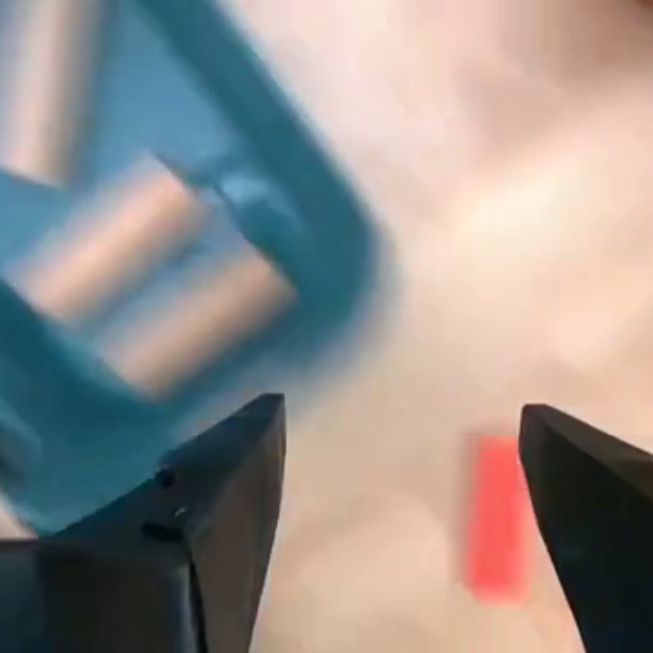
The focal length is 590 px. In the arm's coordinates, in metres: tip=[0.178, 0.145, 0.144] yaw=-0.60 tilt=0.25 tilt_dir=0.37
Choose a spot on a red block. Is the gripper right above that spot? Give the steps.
Red block: at (497, 514)
Going straight down, the gripper lands at: (337, 327)
Error right in the picture ≈ 0.077 m
Error up in the picture ≈ -0.094 m
Picture right, in the arm's axes = (cos(yaw), sin(yaw)) = (cos(-0.60), sin(-0.60)) = (0.825, -0.565)
Picture up, in the arm's axes = (-sin(yaw), cos(yaw)) = (0.565, 0.825)
Move = error right × picture right + error up × picture up = 0.077 × (0.825, -0.565) + (-0.094) × (0.565, 0.825) = (0.010, -0.121) m
Target = tip + move = (0.178, 0.145) + (0.010, -0.121) = (0.188, 0.024) m
Length of the move = √(0.010² + (-0.121)²) = 0.121 m
Lined up (within 0.02 m)? 0.121 ≥ 0.02, so no
